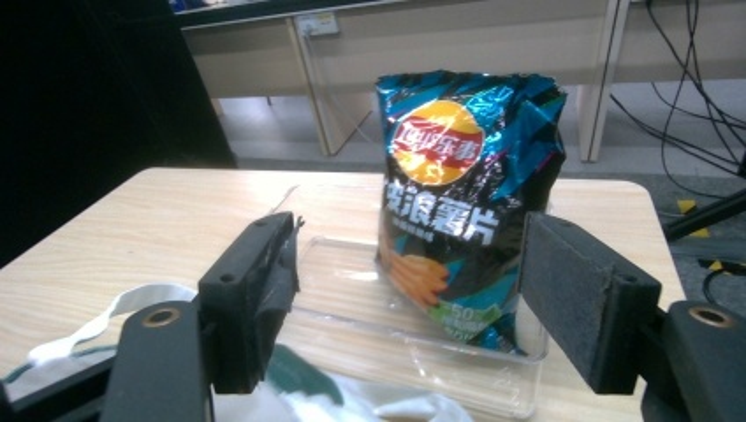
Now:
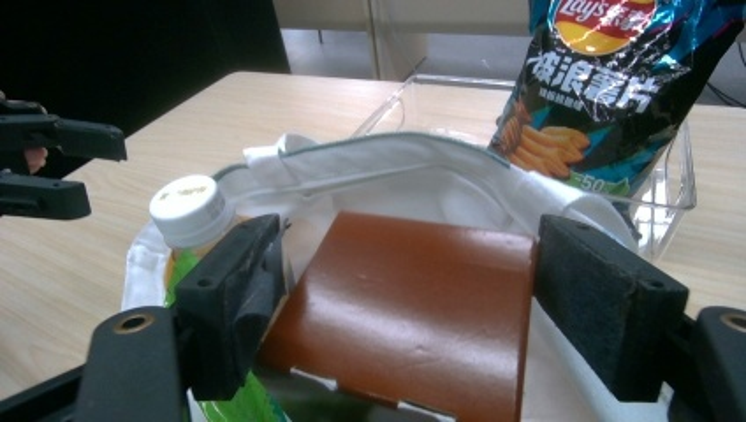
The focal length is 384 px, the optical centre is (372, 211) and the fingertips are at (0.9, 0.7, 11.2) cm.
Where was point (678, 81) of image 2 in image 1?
[513, 215]
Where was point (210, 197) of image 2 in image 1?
out of view
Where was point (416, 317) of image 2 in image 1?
out of view
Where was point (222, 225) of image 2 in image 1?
out of view
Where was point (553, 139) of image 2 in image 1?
[415, 267]
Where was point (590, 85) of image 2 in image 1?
[436, 216]
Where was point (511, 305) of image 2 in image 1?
out of view
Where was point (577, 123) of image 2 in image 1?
[433, 254]
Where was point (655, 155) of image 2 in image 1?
[516, 279]
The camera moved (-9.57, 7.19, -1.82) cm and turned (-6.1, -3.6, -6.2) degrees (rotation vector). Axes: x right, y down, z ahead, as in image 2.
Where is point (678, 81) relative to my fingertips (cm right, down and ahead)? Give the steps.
Match in image 1: (513, 215)
Lens distortion: small
With the camera's turn undone = (513, 215) rotated by (6.1, 3.6, 6.2) degrees = (542, 191)
Disparity in x = 542 - 678 = -136 px
Pixels from centre = 542 - 372 = 170 px
Depth = (focal length × move right - pixels from centre × move ahead) / disparity = (384 × (-9.57) - 170 × (-1.82)) / (-136) = (-3674.88 - (-309.4)) / (-136) = -3365.48 / (-136) = 24.7 cm
Right of the camera ≈ 19.9 cm
Down from the camera ≈ -8.5 cm
Offset = (right, down, depth) - fingertips = (19.9, -8.5, 24.7) - (0.9, 0.7, 11.2) = (19.0, -9.2, 13.5) cm
Would the fingertips close on that exact spot? no
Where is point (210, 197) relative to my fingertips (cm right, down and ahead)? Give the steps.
Match in image 1: out of view, so can't triangulate
Depth ≈ 15.8 cm
Right of the camera = (x - centre x) × depth / focal length = (210 - 372) × 15.8 / 384 = -6.7 cm
Down from the camera = (y - centre y) × depth / focal length = (197 - 211) × 15.8 / 384 = -0.6 cm
Offset = (right, down, depth) - fingertips = (-6.7, -0.6, 15.8) - (0.9, 0.7, 11.2) = (-7.6, -1.3, 4.6) cm
Would the fingertips close on that exact spot? no
